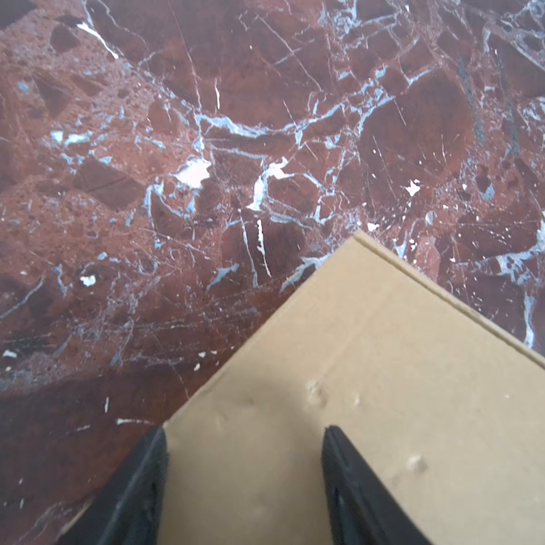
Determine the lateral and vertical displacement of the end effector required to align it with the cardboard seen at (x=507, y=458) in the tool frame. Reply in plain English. To face the cardboard head-on, the hand should translate 9.7 centimetres right and 2.0 centimetres down.
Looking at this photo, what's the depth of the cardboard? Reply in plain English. The cardboard appears at a camera distance of 11.2 centimetres.
